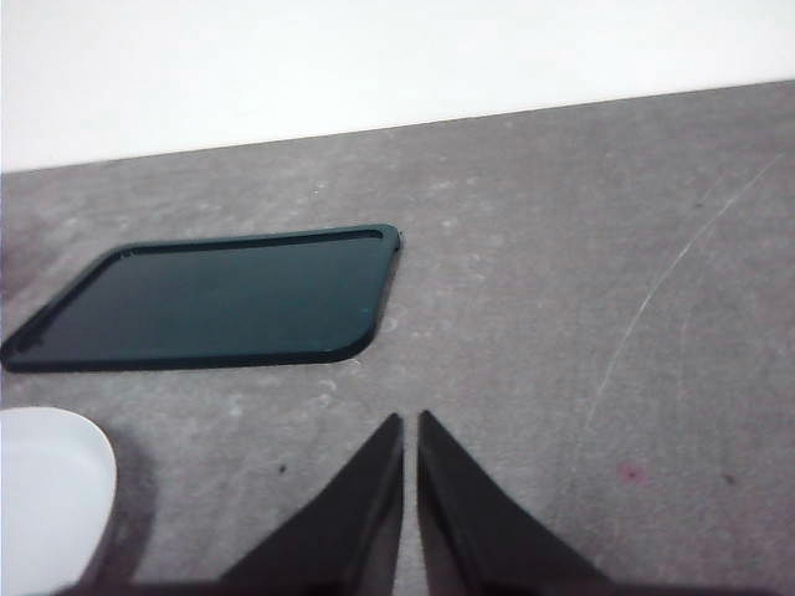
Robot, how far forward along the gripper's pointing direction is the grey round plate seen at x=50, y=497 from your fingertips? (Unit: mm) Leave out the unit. 116
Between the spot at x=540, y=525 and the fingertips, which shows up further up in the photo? the fingertips
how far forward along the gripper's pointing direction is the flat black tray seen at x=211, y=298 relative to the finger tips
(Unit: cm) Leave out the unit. 28.0
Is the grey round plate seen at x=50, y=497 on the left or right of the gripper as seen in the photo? left
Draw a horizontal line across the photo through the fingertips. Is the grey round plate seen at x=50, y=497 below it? yes
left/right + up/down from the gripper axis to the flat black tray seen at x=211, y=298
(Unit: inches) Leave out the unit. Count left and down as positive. [5.7, 3.1]
